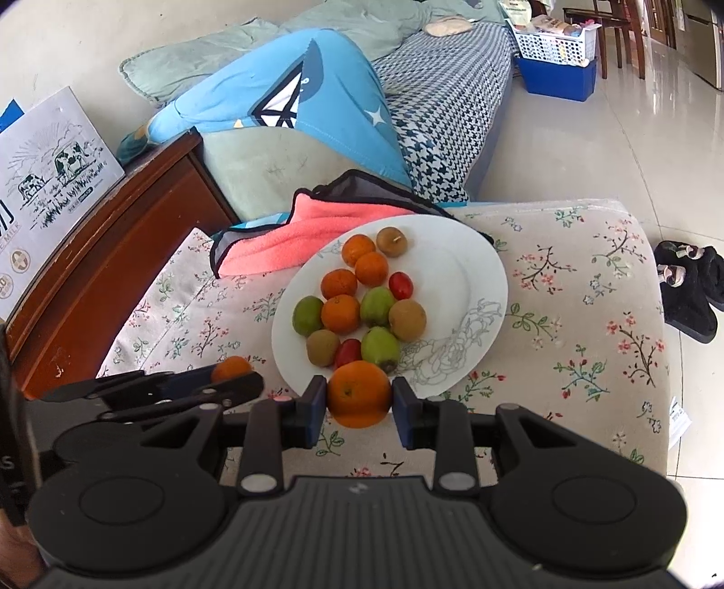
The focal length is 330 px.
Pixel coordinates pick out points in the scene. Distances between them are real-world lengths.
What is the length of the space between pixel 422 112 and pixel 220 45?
691mm

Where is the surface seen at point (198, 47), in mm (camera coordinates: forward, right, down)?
(644, -432, -702)

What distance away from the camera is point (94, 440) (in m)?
0.110

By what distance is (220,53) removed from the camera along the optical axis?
0.674m

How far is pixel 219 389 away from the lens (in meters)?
0.185

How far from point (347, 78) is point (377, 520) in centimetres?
37.9

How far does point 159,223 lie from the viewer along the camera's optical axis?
0.426m

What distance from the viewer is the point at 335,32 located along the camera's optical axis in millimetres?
281

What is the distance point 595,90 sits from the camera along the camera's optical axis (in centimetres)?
113.1

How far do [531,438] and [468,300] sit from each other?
0.601 feet

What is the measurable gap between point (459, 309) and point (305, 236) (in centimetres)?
19.8

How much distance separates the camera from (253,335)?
328mm

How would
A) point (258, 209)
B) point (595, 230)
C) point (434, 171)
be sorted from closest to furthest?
point (595, 230), point (434, 171), point (258, 209)

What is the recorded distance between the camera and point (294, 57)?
291 millimetres

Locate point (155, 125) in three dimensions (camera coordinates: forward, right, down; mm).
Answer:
(456, -356, -318)

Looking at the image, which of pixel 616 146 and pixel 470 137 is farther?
pixel 616 146

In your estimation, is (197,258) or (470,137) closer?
(197,258)

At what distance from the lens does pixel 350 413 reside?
0.120 m

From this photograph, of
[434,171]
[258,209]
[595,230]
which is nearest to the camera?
[595,230]

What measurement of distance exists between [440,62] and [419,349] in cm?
86.2

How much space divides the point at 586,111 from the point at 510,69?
382 millimetres

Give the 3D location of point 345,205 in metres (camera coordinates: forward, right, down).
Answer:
(0.354, -0.013, -0.108)

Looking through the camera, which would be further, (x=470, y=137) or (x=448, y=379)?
(x=470, y=137)
